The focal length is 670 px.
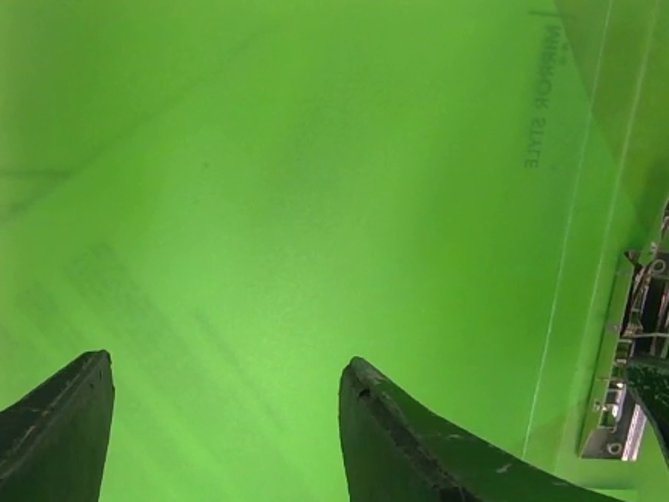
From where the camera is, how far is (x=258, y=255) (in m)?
0.262

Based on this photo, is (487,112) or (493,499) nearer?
(493,499)

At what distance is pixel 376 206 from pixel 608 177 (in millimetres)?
98

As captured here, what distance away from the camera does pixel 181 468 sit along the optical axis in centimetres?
27.6

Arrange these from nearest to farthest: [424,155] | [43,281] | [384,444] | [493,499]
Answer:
[493,499] < [384,444] < [43,281] < [424,155]

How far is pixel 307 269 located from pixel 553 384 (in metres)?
0.129

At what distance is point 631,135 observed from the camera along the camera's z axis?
0.294 m

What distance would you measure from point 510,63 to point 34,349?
216 mm

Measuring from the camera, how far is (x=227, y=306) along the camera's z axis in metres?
0.264

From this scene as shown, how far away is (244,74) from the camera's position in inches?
9.62

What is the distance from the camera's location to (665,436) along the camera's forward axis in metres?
0.284

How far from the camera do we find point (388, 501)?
0.334ft

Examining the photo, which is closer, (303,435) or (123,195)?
(123,195)

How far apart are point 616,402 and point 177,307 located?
20.5 cm

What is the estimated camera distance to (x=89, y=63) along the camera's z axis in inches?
8.96

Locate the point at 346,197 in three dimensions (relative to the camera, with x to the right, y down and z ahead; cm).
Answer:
(0.3, -2.1, 26.6)

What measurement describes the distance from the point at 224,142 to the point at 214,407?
0.110 meters

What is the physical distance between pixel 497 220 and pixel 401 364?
0.072m

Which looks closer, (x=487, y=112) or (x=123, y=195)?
(x=123, y=195)

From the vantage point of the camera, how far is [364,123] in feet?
0.858

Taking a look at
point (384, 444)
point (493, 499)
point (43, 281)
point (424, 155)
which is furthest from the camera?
point (424, 155)

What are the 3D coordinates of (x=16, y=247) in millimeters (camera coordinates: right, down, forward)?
(-120, -2, 235)

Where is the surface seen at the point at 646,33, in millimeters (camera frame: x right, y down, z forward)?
(118, -84, 284)
